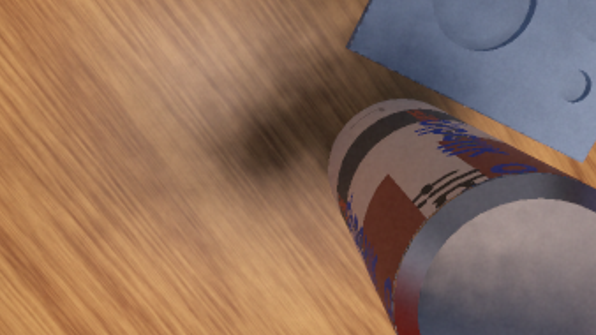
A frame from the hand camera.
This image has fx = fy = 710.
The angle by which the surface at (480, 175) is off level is 89 deg.
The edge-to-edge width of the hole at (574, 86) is 1.2 centimeters.
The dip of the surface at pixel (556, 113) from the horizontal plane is 0 deg.
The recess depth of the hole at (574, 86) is 0.4 centimeters.
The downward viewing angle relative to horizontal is 77 deg.
